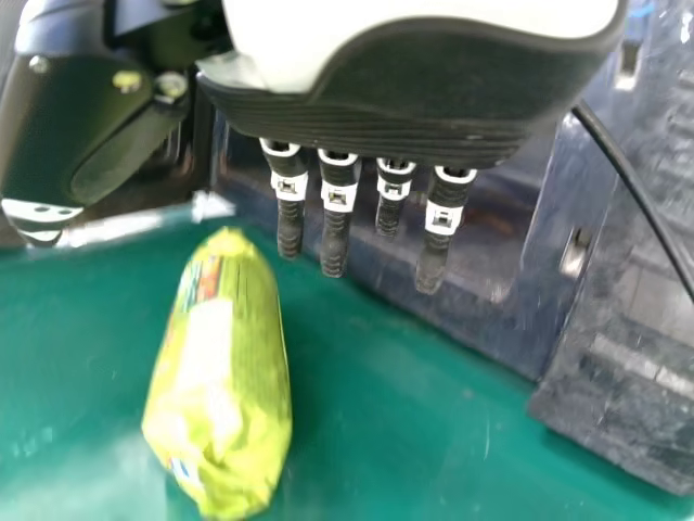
Not the pixel distance, the real one: how far is the spot at pixel column 420, row 440 from the biscuit packet located at column 222, row 370?
=> 98 mm
Please tell me the depth of the spot at pixel column 152, row 287 as seen from the camera.
=> 245 mm
Between the spot at pixel column 562, row 456 and the spot at pixel column 127, row 242, how far is it?
=> 333 mm
I'm trying to figure out how much farther back the spot at pixel column 495, row 408 is than the spot at pixel column 562, row 456. Any idea?
=> 28 mm
